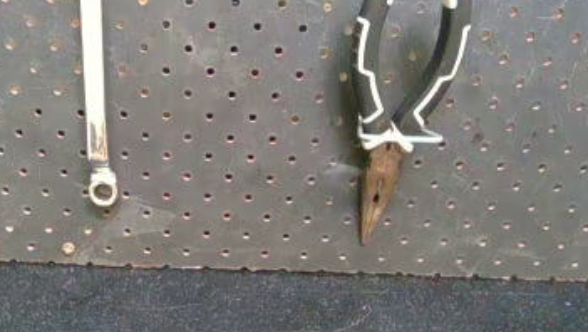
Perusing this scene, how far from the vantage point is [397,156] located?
0.335 m

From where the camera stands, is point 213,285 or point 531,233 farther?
point 531,233

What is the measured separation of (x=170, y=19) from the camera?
30.6 cm

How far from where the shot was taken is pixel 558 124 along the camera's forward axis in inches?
14.11

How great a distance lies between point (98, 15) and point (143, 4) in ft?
0.086

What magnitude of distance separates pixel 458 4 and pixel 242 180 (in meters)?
0.153

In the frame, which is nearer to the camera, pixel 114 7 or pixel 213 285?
pixel 114 7

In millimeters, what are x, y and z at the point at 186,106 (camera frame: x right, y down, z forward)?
(-65, -36, 323)

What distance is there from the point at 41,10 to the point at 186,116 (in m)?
0.102

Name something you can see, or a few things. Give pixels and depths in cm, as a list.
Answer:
- wrench [91,51]: 30.0 cm

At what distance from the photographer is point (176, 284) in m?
0.341

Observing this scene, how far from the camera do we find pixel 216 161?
13.26 inches

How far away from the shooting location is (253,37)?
1.039ft

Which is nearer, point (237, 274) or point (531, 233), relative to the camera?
point (237, 274)

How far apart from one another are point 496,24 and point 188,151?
0.628 ft

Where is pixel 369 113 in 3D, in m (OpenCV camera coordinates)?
(0.040, -0.029, 0.317)

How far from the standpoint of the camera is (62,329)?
29.3cm

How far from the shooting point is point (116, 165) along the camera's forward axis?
0.329 meters
